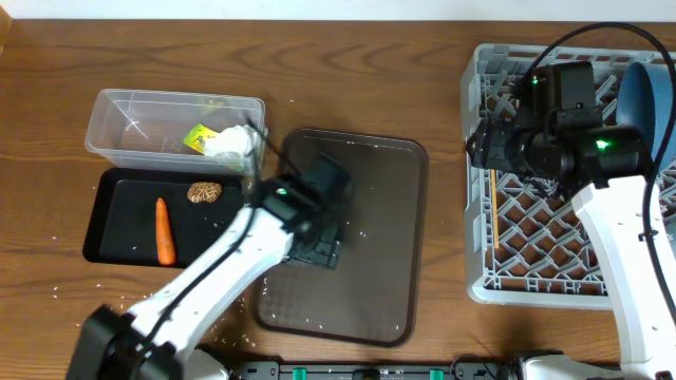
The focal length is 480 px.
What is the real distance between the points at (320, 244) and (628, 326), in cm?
40.5
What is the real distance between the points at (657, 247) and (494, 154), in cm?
24.4
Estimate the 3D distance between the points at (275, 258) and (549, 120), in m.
0.347
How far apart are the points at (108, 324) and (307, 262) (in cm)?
33.6
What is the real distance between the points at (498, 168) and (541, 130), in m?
0.078
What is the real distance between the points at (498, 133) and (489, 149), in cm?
2.4
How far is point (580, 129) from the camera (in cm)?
52.0
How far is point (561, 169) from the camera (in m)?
0.479
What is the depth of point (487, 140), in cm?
65.6
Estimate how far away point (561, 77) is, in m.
0.512
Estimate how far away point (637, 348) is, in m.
0.417
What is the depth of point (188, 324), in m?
0.435
